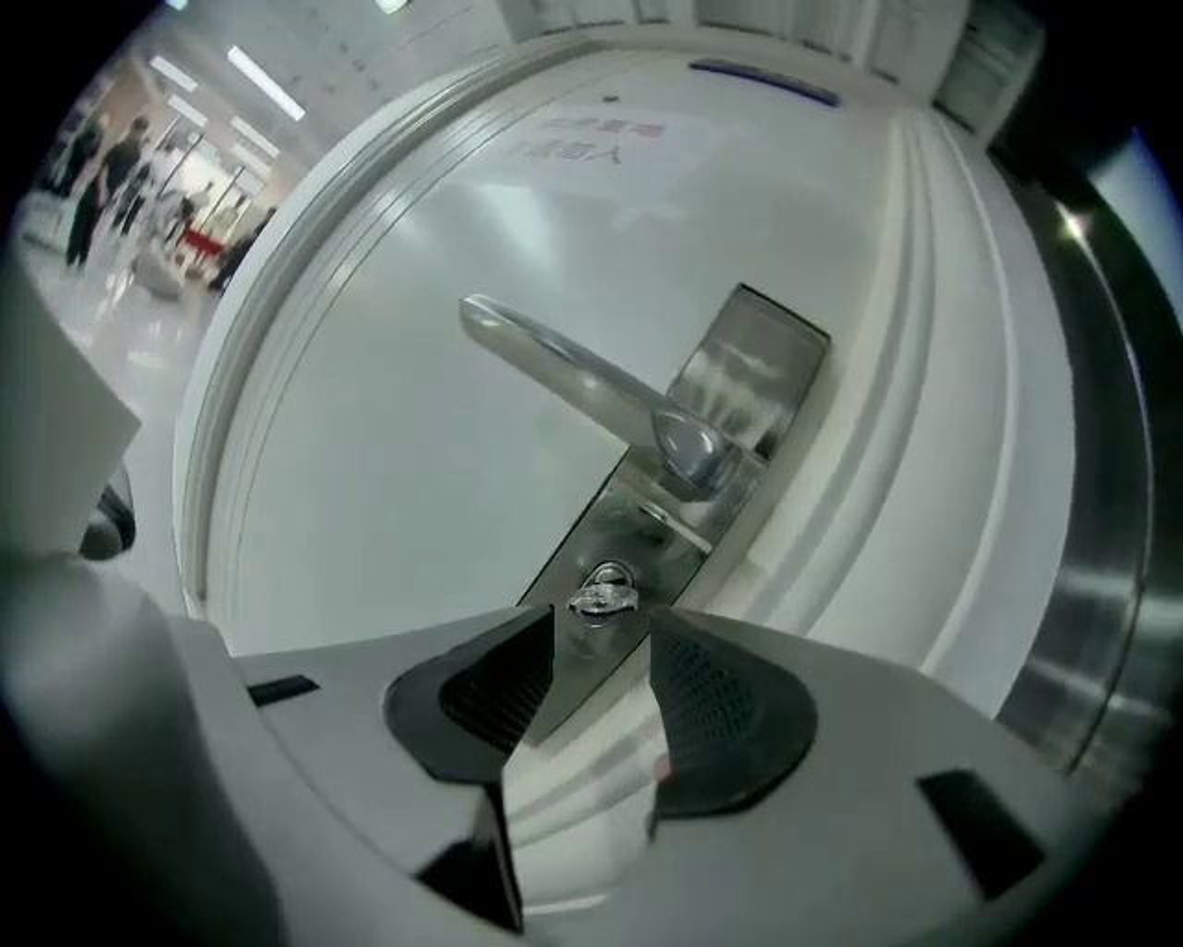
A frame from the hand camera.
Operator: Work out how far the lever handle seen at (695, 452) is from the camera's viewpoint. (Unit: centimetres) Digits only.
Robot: 8.5
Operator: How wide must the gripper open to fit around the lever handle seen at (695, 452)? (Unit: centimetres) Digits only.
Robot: 2.0
